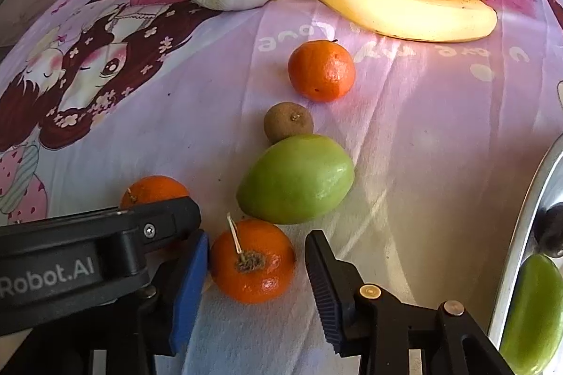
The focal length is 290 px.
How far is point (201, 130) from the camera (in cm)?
17.4
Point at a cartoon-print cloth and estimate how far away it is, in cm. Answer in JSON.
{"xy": [129, 82], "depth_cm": 21.6}
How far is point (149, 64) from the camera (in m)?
0.220
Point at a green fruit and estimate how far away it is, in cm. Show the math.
Position in the image: (301, 178)
Opposite edges: (240, 208), (347, 154)
Size in pixels = sqrt((347 - 240)**2 + (208 - 154)**2) = 120 px
Physical size ~ 5.3 cm
Depth = focal length * physical size / size in pixels = 290 * 5.3 / 120 = 12.8 cm
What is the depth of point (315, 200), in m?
0.117
